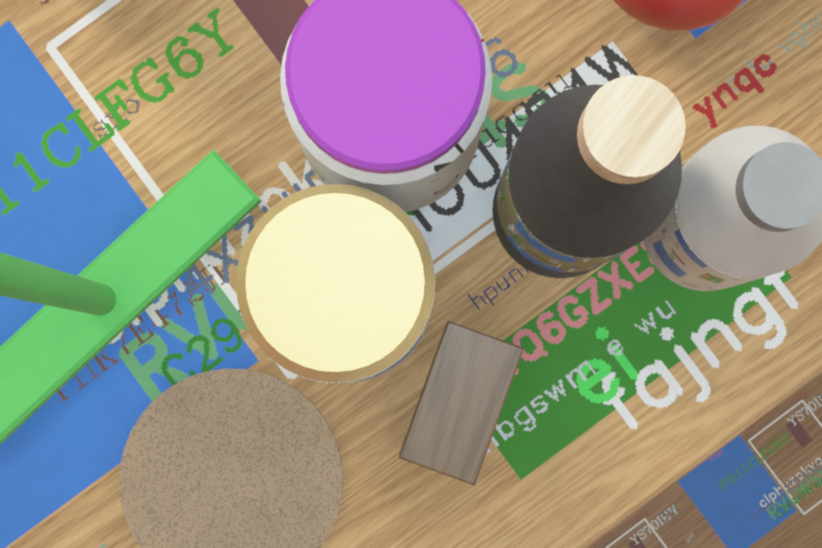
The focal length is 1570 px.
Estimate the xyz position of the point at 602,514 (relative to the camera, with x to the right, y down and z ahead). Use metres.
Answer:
(0.083, 0.104, 0.681)

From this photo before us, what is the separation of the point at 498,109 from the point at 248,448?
0.606 ft

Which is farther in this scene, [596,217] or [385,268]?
[385,268]

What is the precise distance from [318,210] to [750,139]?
16.1 centimetres

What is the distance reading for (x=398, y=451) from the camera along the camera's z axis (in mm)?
683

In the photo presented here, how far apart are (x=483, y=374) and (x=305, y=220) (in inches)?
4.37

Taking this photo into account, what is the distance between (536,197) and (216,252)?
0.199 metres

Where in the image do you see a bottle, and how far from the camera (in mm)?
[590,175], 487 mm

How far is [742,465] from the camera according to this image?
155.3cm

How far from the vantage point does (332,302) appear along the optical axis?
0.577 metres

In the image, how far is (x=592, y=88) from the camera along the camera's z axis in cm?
54.6

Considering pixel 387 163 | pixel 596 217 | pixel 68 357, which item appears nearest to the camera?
pixel 596 217

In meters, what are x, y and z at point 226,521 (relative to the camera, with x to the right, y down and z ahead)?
(-0.080, 0.107, 0.677)

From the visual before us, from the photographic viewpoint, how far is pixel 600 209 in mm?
518

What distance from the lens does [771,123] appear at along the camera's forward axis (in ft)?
2.272

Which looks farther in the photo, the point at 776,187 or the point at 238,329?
the point at 238,329

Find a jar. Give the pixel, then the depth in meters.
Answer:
(388, 94), 0.564 meters

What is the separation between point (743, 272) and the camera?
1.913 ft

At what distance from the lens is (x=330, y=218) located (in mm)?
579
